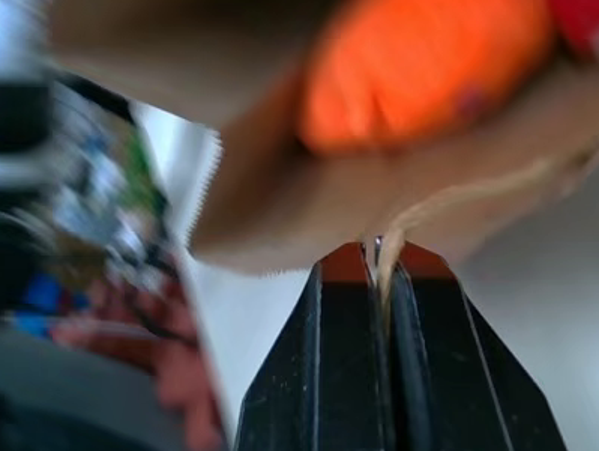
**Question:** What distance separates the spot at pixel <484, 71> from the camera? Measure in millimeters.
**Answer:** 151

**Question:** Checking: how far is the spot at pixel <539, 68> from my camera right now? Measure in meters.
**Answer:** 0.157

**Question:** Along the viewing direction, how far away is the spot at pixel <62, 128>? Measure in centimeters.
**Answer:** 28.0

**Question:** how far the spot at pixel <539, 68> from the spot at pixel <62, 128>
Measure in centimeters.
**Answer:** 21.5

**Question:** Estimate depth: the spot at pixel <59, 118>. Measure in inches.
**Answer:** 10.8

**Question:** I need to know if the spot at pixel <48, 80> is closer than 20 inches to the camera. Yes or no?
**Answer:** Yes

